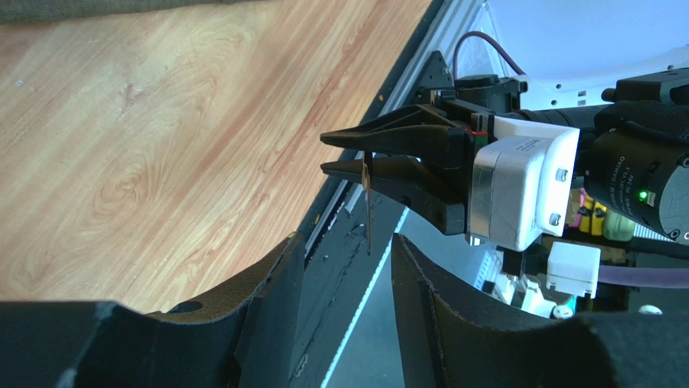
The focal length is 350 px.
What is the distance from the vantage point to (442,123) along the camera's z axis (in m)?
0.209

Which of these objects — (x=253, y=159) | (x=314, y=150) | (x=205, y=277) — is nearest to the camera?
(x=205, y=277)

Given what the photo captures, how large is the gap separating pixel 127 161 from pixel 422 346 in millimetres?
268

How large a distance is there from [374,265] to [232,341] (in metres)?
0.447

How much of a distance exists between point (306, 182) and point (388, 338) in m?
0.301

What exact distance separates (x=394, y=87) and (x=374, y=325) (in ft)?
1.132

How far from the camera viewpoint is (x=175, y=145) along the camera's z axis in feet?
0.947

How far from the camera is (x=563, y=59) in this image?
26.78 inches

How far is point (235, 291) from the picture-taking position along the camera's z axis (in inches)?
3.27

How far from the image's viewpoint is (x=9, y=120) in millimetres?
215

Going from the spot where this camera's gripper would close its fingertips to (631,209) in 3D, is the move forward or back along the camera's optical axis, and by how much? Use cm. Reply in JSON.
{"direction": "forward", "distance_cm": 2.4}

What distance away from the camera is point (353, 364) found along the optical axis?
1.601 feet

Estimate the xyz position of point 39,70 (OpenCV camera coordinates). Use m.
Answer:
(-0.199, -0.081, 0.222)

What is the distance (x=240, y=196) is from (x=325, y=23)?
21.4 cm

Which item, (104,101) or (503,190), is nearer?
(503,190)

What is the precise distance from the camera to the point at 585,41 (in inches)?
24.84

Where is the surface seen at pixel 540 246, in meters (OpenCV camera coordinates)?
(0.082, 0.021, 0.149)

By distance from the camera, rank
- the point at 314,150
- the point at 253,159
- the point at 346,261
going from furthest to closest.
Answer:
the point at 346,261, the point at 314,150, the point at 253,159

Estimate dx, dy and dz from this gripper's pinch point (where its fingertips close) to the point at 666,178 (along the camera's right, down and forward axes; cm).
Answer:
(14.4, -2.8, 0.7)

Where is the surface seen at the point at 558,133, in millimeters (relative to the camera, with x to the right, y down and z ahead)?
(90, -28, 149)

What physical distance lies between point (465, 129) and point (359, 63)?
0.916 feet

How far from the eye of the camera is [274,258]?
0.110 meters

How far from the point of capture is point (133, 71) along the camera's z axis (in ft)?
0.853

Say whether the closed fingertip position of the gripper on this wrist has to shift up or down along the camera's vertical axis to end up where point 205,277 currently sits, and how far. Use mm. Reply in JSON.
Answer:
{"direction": "down", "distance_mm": 55}

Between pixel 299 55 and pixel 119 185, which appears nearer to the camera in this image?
pixel 119 185

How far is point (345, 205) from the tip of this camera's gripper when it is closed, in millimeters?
295

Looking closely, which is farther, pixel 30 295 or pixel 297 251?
pixel 30 295
